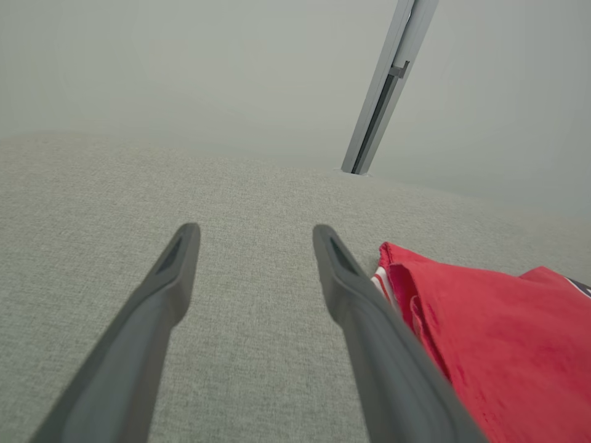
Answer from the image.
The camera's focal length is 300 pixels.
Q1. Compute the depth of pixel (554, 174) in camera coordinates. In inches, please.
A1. 32 inches or so.

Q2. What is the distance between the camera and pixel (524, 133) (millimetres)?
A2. Approximately 740 millimetres.

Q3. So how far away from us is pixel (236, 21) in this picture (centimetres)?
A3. 57 centimetres, roughly.

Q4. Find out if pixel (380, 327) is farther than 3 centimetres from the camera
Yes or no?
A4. Yes.

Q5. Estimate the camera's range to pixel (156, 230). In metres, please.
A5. 0.25 metres.

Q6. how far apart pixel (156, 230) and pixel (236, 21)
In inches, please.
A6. About 20 inches apart.

